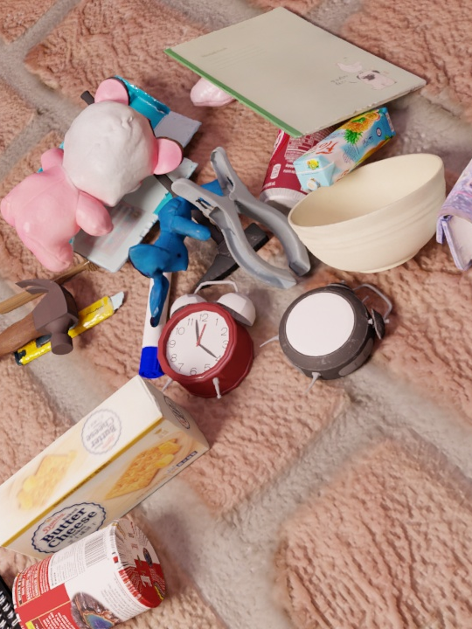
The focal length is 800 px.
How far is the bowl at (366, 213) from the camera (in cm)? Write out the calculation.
Endpoints: (299, 237), (443, 163)
Real size ≈ 15.7 cm
Size in pixels = √((443 − 299)² + (237 − 163)²) = 162 px
Depth = focal length × real size / size in pixels = 800 × 15.7 / 162 = 77.5 cm
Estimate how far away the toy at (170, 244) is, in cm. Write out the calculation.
Endpoints: (221, 189), (150, 311)
Real size ≈ 15.1 cm
Size in pixels = √((221 − 150)² + (311 − 189)²) = 141 px
Depth = focal length × real size / size in pixels = 800 × 15.1 / 141 = 85.7 cm
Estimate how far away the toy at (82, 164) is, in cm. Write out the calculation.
Endpoints: (21, 241), (150, 117)
Real size ≈ 20.7 cm
Size in pixels = √((150 − 21)² + (241 − 117)²) = 179 px
Depth = focal length × real size / size in pixels = 800 × 20.7 / 179 = 92.5 cm
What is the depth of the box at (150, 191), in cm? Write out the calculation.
Endpoints: (153, 97), (109, 272)
Real size ≈ 22.7 cm
Size in pixels = √((153 − 109)² + (272 − 97)²) = 180 px
Depth = focal length × real size / size in pixels = 800 × 22.7 / 180 = 100.9 cm
